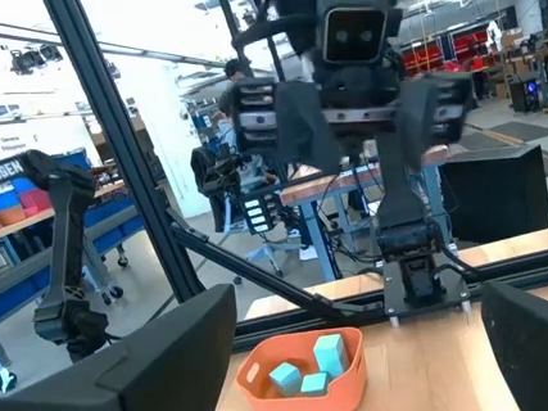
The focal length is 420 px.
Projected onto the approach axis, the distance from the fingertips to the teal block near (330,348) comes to 32 cm.
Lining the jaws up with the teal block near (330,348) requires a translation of 1 cm left and 26 cm down.
